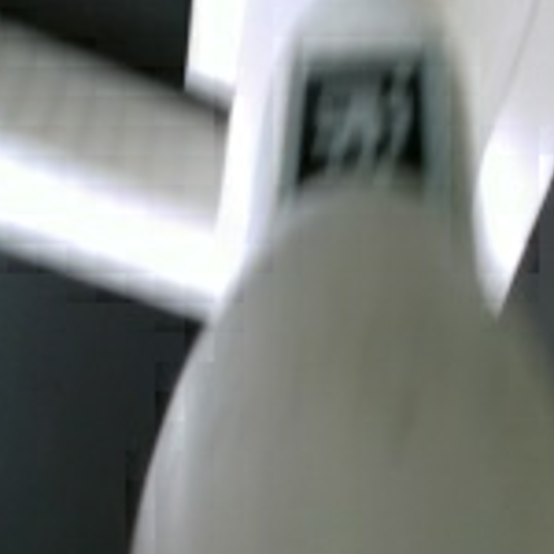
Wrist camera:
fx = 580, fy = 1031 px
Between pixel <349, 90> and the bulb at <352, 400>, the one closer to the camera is the bulb at <352, 400>.
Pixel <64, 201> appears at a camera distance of 18.6 cm.
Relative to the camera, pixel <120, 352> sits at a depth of 25.5 cm.
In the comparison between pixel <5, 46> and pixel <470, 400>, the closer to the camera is pixel <470, 400>.
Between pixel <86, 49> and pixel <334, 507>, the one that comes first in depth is pixel <334, 507>.
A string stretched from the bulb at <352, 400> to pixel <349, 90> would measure 4.4 cm.
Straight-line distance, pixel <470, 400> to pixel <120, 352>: 20.6 cm.
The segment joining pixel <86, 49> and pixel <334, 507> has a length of 16.0 cm.
